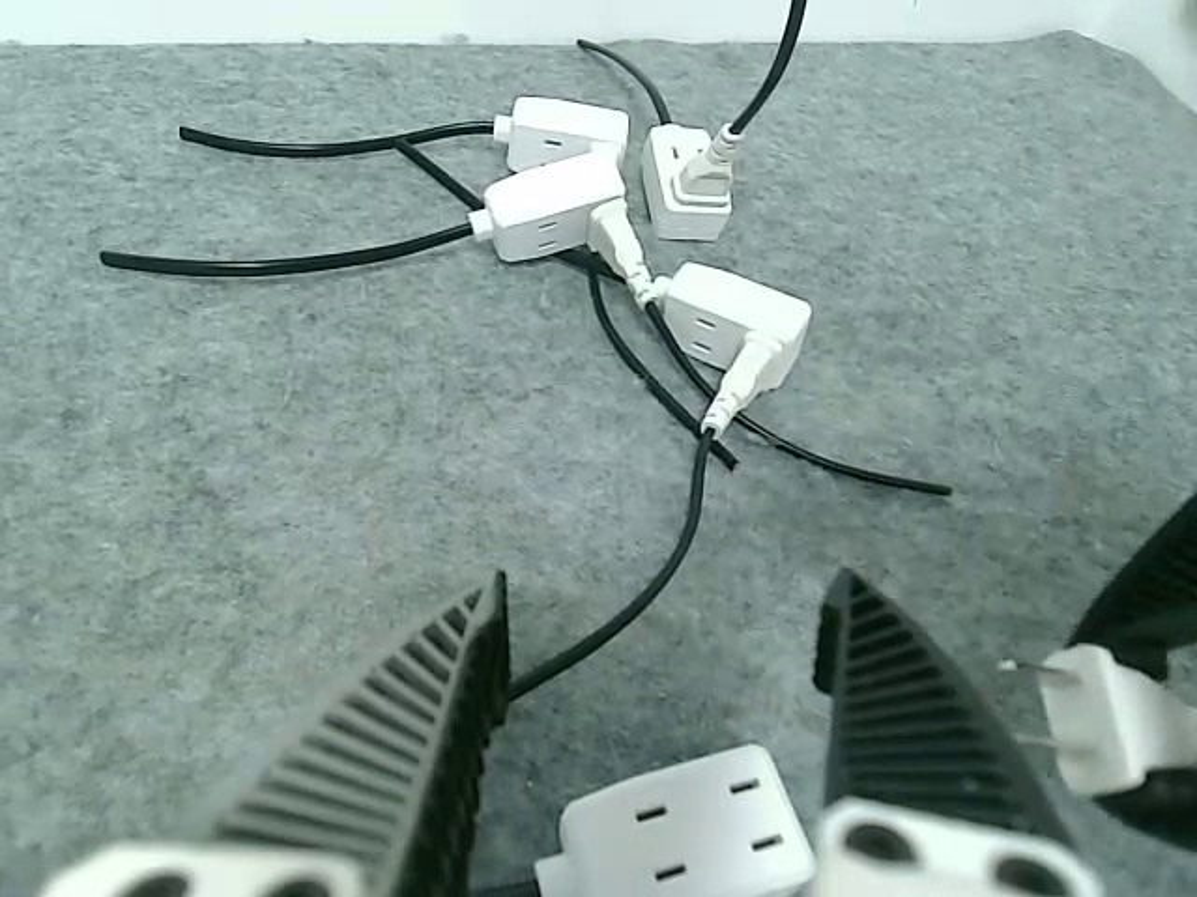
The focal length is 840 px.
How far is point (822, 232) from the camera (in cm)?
38.6
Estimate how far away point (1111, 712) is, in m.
0.15
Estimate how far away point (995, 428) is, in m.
0.32
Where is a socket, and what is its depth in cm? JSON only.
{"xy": [677, 838], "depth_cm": 17.7}
